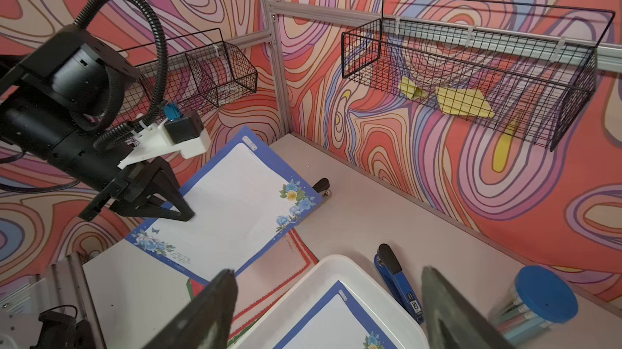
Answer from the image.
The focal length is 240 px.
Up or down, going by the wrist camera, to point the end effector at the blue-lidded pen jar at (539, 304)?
down
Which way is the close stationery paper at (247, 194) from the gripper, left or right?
left
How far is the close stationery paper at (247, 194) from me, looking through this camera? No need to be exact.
36cm
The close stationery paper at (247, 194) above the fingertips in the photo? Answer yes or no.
yes
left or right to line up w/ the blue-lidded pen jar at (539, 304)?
right
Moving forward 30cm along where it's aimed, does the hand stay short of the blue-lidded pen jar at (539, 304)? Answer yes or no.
no
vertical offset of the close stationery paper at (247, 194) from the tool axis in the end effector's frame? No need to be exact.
13cm down
